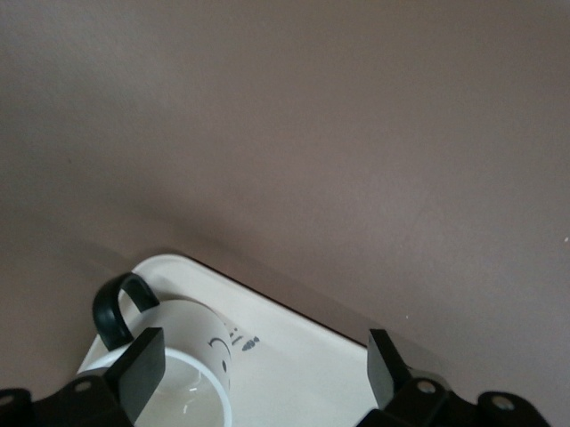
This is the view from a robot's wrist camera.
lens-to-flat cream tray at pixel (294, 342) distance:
29.0 cm.
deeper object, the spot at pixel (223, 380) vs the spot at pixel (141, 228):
The spot at pixel (141, 228).
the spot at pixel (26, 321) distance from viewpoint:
26.9 cm.
